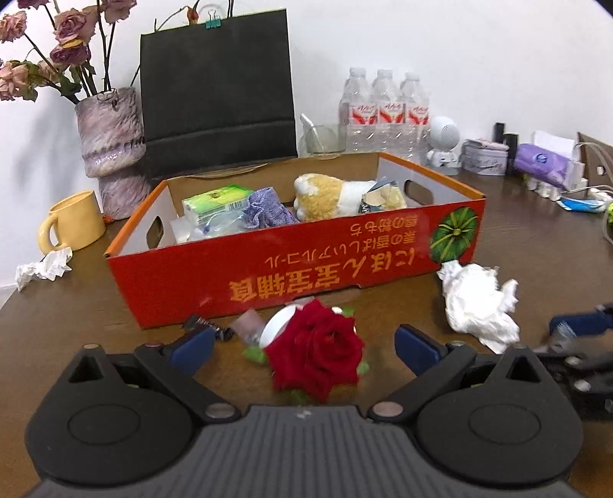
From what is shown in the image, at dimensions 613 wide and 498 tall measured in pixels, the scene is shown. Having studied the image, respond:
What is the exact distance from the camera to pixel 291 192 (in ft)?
1.38

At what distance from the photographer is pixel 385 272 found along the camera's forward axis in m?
0.24

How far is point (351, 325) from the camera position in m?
0.16

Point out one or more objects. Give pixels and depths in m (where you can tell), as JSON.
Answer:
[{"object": "black clip", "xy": [202, 326]}, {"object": "red cardboard box", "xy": [306, 264], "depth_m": 0.214}, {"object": "black bag", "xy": [216, 84], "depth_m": 0.386}, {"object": "crumpled white tissue", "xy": [478, 302], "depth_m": 0.177}, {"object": "yellow mug", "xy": [72, 222], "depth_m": 0.343}, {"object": "plush toy", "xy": [326, 193], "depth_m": 0.319}]

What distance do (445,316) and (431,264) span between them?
0.198 feet

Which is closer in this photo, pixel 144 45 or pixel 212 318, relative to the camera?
pixel 212 318

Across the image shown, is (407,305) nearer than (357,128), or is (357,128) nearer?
(407,305)

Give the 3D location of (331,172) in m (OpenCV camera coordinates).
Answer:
(0.040, -0.127, 0.421)

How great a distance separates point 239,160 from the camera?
1.489 feet

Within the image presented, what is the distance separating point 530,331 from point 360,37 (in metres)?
0.61

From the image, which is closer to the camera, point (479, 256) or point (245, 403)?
point (245, 403)

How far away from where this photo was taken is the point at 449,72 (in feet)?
1.73

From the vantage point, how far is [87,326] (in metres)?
0.21

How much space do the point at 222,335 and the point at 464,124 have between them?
0.74 m

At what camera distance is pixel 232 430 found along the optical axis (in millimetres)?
52

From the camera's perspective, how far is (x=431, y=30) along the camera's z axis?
466mm

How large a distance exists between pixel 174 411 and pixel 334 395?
0.12 m

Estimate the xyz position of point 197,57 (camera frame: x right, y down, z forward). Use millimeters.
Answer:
(-176, -325, 359)
